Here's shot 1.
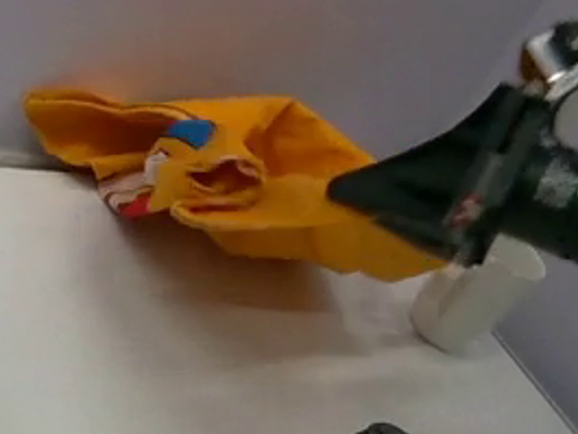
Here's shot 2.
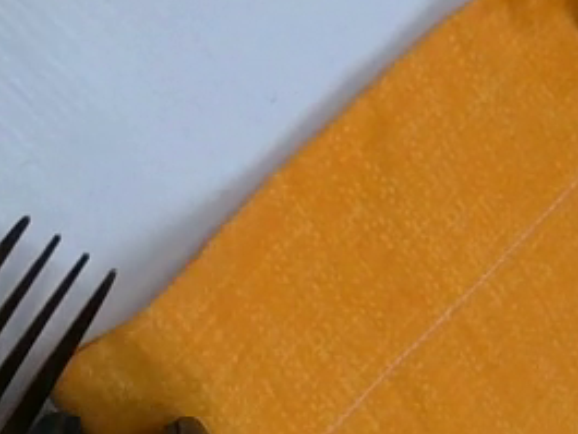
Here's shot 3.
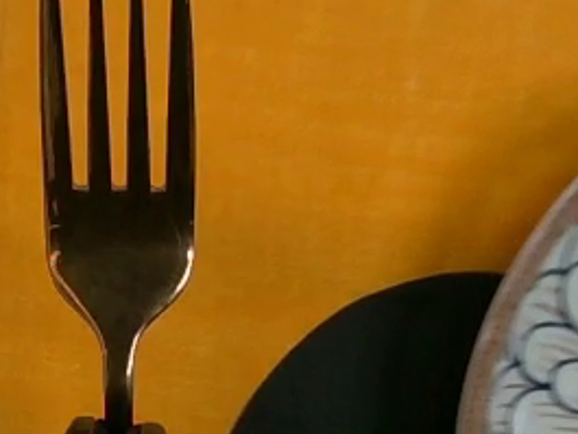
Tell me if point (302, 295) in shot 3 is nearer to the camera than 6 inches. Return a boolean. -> False
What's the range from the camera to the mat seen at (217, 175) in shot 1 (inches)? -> About 26 inches.
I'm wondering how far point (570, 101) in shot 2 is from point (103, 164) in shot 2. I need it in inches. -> About 4 inches.
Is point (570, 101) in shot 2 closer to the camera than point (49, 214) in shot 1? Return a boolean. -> True
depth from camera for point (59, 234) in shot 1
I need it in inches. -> About 27 inches.
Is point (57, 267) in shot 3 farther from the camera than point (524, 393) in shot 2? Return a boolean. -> False
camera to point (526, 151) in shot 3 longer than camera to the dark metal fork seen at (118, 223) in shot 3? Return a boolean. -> True
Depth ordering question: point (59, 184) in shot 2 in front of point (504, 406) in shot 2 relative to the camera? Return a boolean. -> True
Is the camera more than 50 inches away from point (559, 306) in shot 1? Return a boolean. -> False
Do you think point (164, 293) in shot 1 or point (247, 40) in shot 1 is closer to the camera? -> Point (164, 293) in shot 1.
